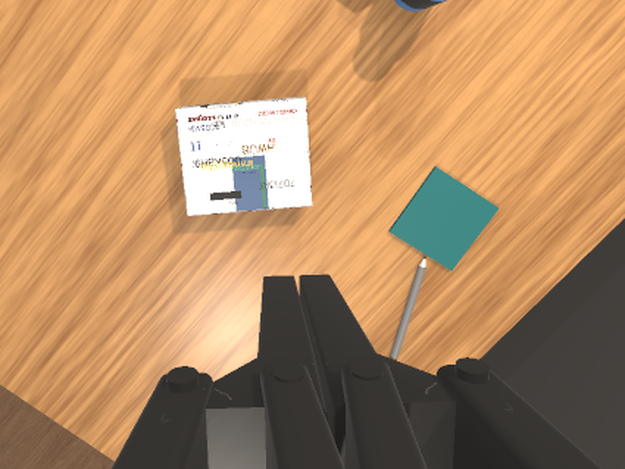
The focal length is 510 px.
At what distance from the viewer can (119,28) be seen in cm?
39.3

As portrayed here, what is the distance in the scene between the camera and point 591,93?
45.8 cm

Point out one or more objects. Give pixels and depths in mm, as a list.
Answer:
- pen (409, 309): 491 mm
- box (244, 156): 406 mm
- tile (443, 218): 472 mm

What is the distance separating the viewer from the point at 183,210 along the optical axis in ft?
1.460

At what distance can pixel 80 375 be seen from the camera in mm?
481

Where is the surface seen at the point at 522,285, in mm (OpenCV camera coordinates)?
(193, 46, 505)

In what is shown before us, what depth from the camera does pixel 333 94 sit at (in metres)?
0.431

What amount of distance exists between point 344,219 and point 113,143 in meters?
0.214

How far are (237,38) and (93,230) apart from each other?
21.0 centimetres

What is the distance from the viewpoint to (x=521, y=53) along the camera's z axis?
440mm

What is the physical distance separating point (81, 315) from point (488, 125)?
405mm

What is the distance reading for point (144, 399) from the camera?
49.6 centimetres

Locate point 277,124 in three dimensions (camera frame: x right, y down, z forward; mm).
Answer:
(-29, -88, 402)

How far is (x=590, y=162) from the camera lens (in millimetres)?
477
